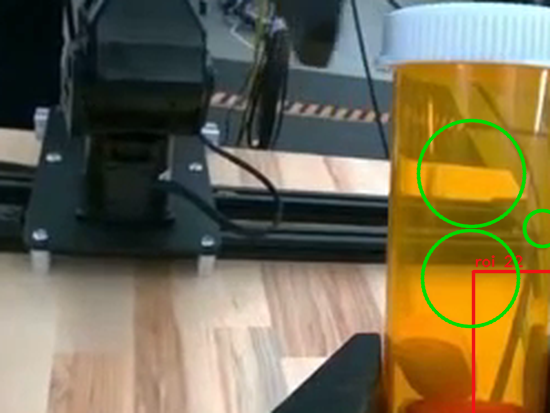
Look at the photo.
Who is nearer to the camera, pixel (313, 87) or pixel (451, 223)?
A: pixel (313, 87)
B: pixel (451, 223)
B
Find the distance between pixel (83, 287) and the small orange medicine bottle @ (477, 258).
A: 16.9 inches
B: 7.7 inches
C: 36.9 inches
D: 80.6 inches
A
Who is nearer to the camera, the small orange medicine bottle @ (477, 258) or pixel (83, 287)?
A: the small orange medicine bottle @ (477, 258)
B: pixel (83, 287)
A
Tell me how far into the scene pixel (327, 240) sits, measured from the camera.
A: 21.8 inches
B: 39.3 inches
A
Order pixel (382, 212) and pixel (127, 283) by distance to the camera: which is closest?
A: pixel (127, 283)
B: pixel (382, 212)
A
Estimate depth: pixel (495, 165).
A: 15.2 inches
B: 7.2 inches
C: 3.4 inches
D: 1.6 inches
C
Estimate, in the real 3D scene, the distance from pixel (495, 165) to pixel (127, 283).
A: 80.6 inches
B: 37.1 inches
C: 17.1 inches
C
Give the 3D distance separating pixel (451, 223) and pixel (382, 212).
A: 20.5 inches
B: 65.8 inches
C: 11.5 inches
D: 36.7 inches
A
